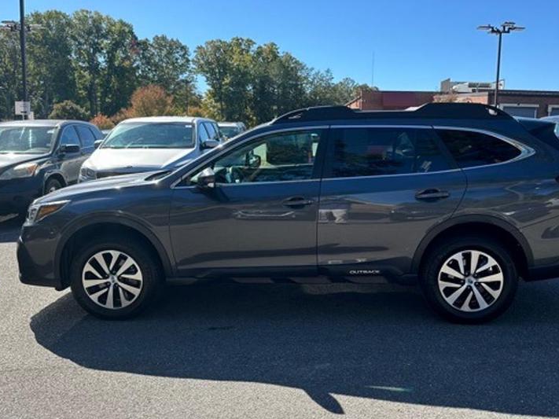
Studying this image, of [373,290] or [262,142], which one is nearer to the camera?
[262,142]

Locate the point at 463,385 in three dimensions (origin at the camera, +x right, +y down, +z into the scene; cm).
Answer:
(123, 118, 346)

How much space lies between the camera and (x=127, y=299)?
465 cm

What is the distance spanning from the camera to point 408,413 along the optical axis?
10.4 feet

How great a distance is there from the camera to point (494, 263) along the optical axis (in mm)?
4329

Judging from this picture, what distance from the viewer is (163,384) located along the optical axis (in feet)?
11.9

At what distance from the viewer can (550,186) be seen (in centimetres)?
428

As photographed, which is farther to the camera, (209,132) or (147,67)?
(147,67)

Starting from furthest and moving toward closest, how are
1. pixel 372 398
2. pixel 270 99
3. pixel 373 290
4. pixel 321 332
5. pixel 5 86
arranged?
pixel 5 86 > pixel 270 99 > pixel 373 290 > pixel 321 332 > pixel 372 398

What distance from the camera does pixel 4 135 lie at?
10156 mm

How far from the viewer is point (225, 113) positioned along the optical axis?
56.1 meters

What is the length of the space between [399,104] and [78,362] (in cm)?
5392

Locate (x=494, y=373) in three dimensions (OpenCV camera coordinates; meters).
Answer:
(1.50, 1.14, 3.61)

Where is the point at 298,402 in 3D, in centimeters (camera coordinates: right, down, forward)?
(12, 122, 336)

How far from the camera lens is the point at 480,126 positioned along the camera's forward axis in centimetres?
445

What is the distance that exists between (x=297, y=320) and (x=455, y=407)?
1732 mm

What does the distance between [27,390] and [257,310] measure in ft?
6.56

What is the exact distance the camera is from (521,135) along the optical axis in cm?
442

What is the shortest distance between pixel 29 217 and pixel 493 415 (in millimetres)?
4076

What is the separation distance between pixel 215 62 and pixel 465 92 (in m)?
26.4

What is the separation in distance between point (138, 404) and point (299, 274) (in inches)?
65.5

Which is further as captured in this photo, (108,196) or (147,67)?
(147,67)

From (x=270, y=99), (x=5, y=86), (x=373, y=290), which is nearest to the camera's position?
(x=373, y=290)
